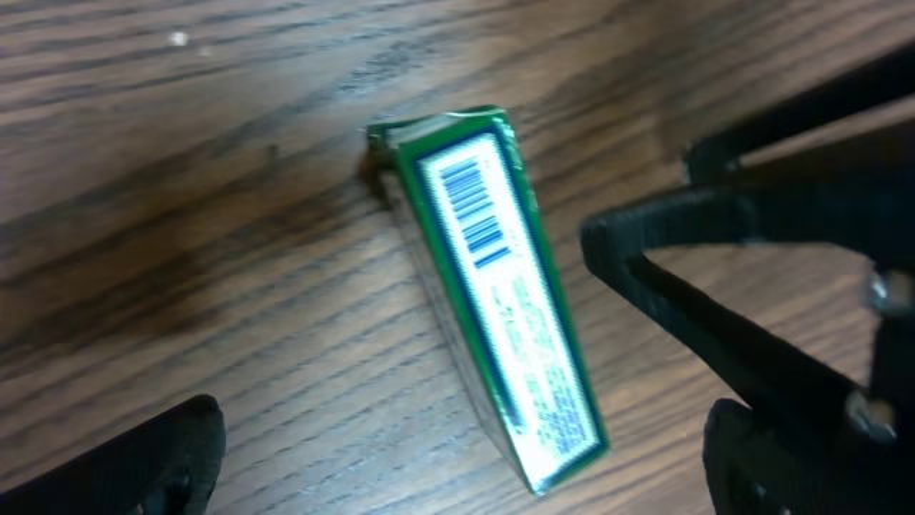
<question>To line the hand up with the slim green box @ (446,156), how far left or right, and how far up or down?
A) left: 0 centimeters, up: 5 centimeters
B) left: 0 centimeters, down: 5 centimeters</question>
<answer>A)</answer>
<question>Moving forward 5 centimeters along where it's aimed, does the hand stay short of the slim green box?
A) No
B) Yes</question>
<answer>A)</answer>
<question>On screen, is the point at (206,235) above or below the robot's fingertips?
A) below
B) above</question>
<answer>B)</answer>
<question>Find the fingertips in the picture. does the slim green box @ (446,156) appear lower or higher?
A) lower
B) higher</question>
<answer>B)</answer>
